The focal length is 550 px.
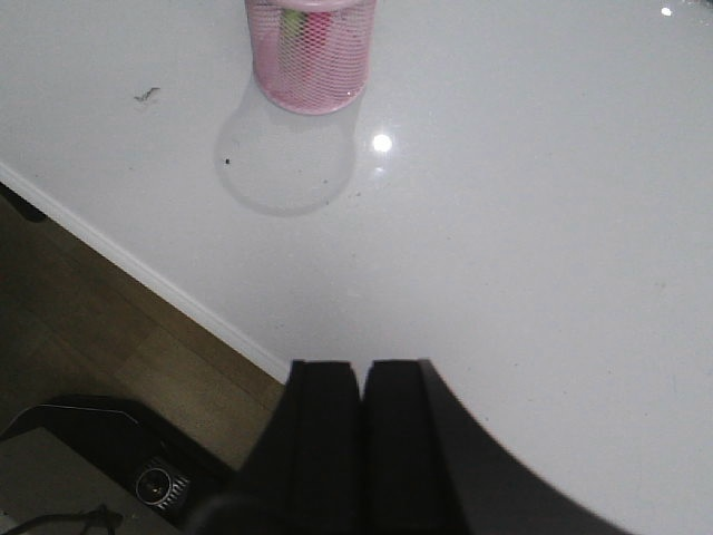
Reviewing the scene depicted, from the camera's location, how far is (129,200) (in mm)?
348

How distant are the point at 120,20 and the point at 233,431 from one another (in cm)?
78.1

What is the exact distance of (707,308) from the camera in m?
0.348

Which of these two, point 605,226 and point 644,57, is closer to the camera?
point 605,226

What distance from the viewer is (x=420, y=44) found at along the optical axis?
40.8cm

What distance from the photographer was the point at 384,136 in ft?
1.240

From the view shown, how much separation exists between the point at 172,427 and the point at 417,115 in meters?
0.834

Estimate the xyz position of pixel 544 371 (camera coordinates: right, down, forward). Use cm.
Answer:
(11.3, 6.9, 32.7)

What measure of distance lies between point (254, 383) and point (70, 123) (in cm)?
73.3

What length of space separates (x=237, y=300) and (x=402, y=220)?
116 mm

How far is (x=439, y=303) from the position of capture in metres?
0.338

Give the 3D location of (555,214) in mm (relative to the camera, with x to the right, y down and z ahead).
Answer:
(134, -27, 365)

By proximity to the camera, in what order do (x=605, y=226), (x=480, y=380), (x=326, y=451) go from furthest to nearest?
(x=605, y=226) → (x=480, y=380) → (x=326, y=451)

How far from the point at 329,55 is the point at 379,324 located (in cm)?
16.4

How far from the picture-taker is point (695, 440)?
0.319m

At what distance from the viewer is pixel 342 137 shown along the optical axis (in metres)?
0.375

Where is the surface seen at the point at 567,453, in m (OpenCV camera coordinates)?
(0.121, 0.112, 0.312)

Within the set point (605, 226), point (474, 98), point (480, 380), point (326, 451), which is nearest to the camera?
point (326, 451)

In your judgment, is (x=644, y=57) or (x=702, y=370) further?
(x=644, y=57)

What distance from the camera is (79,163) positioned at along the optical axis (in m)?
0.355

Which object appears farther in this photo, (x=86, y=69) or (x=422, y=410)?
(x=86, y=69)

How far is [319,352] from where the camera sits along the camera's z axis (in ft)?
1.057

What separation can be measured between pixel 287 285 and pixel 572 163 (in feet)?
0.697
